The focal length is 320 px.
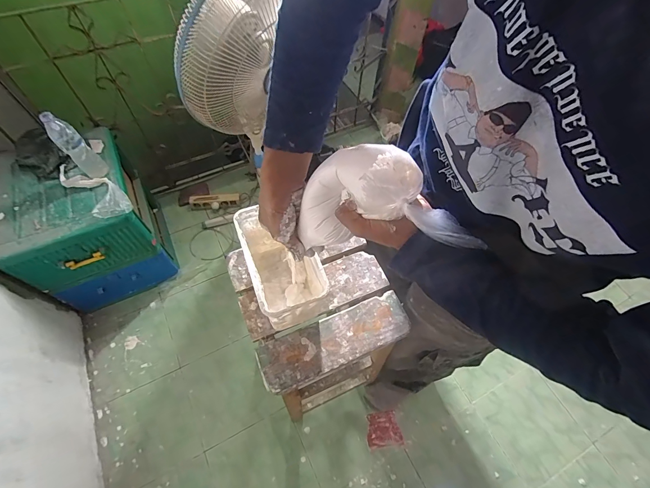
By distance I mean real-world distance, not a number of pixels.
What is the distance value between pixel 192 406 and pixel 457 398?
972 millimetres

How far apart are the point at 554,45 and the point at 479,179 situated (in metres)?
0.114

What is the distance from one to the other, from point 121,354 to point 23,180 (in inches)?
26.32

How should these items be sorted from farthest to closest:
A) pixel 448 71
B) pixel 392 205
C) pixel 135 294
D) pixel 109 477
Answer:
pixel 135 294 > pixel 109 477 > pixel 392 205 > pixel 448 71

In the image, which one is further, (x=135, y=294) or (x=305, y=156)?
(x=135, y=294)

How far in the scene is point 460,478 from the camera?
1.081m

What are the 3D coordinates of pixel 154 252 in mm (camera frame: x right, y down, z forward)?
(-622, 32, 1186)

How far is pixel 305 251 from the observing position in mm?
475

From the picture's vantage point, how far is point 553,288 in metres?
0.328

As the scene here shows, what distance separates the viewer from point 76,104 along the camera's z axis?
1.077 m

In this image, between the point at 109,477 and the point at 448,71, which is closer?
the point at 448,71

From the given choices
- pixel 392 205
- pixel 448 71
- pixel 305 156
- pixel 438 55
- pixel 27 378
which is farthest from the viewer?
pixel 438 55

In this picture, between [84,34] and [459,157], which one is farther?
[84,34]

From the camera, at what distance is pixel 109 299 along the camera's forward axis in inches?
49.04

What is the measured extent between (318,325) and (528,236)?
15.67 inches

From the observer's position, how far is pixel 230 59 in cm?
65.0

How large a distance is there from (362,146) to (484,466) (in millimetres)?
1242

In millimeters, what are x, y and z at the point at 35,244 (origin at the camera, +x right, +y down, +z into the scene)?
(-827, 2, 925)

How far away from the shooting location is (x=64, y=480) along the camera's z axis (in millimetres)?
892

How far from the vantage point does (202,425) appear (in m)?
1.126

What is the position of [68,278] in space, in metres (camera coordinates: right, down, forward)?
(-0.836, 0.113, 1.057)

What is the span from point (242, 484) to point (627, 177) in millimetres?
1277

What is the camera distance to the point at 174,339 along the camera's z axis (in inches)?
49.39
